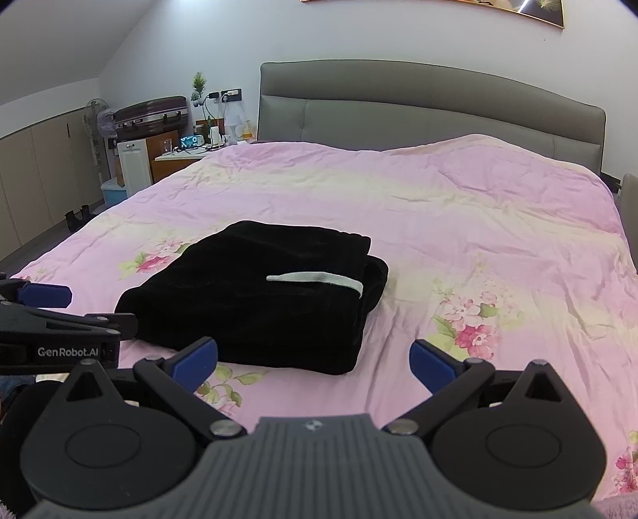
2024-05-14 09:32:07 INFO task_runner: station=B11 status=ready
> Tell me the distance between the camera and the pink floral bed cover seen at column 439, row 223. Answer in mm. Just the number.
687
> is the surface at column 244, row 108 more distant from the lens than the pale drawstring seen at column 320, row 278
Return a boolean.
True
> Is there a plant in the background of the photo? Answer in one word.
Yes
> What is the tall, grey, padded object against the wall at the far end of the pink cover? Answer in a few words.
A padded grey headboard
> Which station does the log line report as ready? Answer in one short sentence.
The log line reports station B11 as ready.
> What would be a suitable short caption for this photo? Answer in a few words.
Robot gripper facing folded black fabric
> camera to the surface at column 229, row 228 distance pls
Answer in mm. Just the number.
524
> For the log: distance between the surface at column 492, row 208 and the pink floral bed cover seen at column 439, row 223 (mm)? Just the number.
261
